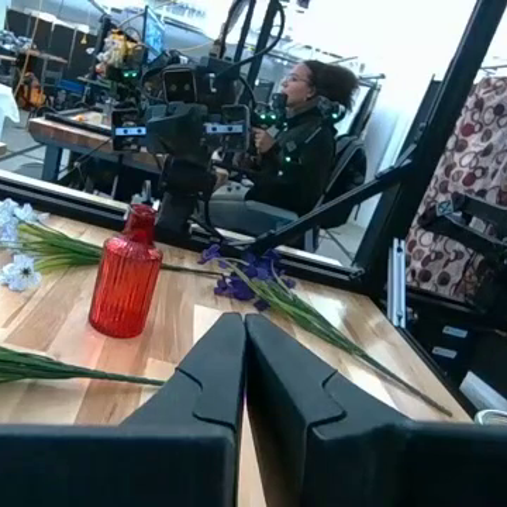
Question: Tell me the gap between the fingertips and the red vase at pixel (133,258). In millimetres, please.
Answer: 334 millimetres.

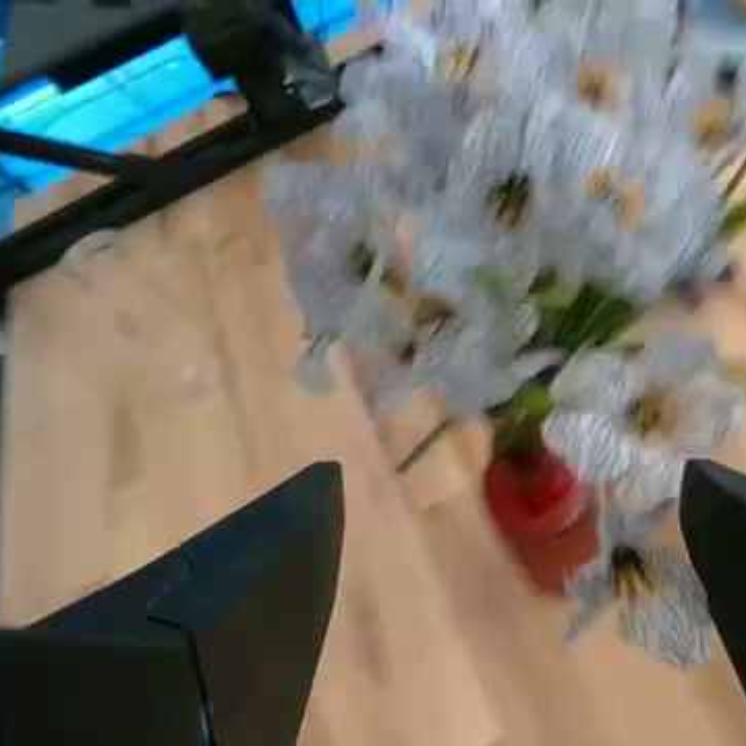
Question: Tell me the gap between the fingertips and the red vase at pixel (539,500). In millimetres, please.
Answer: 224 millimetres.

